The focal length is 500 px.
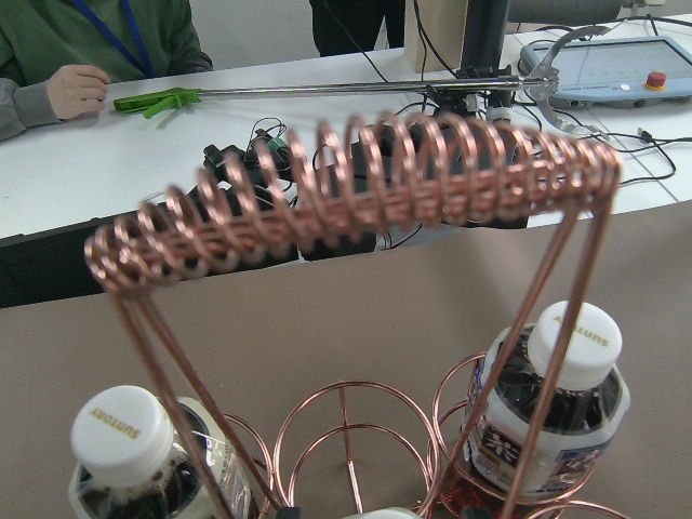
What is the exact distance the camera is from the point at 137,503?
7.17 inches

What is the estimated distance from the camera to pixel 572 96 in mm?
857

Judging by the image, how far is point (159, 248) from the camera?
80 mm

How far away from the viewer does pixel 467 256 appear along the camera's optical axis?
0.508 meters

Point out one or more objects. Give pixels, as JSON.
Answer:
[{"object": "copper wire rack", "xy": [358, 189]}]

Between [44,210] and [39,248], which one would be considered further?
[44,210]

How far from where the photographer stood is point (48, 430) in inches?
15.74

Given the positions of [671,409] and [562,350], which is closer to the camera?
[562,350]

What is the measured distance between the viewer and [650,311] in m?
0.454

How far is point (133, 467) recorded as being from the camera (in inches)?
6.57

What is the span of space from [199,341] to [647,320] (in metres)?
0.401

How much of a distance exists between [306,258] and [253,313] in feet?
0.489

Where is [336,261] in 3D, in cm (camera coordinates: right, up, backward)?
(-1.0, 0.1, -51.3)

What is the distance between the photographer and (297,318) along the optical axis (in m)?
0.466

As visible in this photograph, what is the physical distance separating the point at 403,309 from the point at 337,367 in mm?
85

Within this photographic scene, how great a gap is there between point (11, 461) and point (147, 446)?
30.4cm

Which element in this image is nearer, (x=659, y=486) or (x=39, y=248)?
(x=659, y=486)

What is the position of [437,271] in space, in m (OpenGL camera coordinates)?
(0.090, -0.009, -0.497)
